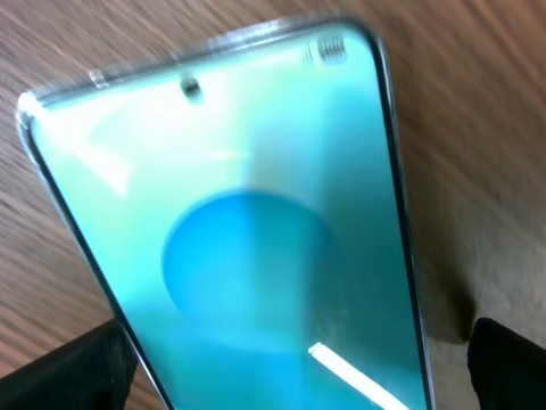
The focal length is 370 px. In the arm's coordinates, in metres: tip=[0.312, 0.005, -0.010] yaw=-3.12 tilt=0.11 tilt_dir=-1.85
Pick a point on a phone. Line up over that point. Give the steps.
Phone: at (214, 153)
Going straight down, the gripper lands at: (306, 336)
Gap right in the image ≈ -0.019 m
Gap up in the image ≈ 0.048 m
Image right, in the arm's axes = (cos(yaw), sin(yaw)) = (cos(-3.12), sin(-3.12)) = (-1.000, -0.022)
Image up, in the arm's axes = (-sin(yaw), cos(yaw)) = (0.022, -1.000)
Move = gap right × image right + gap up × image up = -0.019 × (-1.000, -0.022) + 0.048 × (0.022, -1.000) = (0.020, -0.048) m
Target = tip + move = (0.312, 0.005) + (0.020, -0.048) = (0.332, -0.043) m
Distance to move = √(0.020² + (-0.048)²) = 0.052 m
Lined up before the move (within 0.02 m)? 0.052 ≥ 0.02, so no
